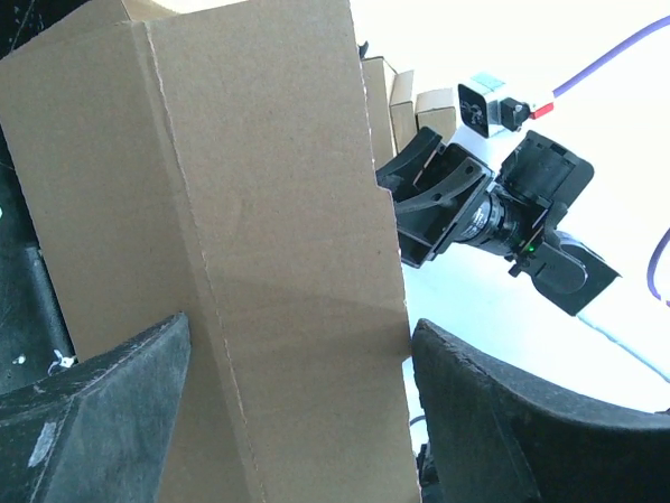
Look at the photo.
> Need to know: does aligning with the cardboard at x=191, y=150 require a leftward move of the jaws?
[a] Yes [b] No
[a]
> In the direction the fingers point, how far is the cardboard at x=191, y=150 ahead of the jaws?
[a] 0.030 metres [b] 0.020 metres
[a]
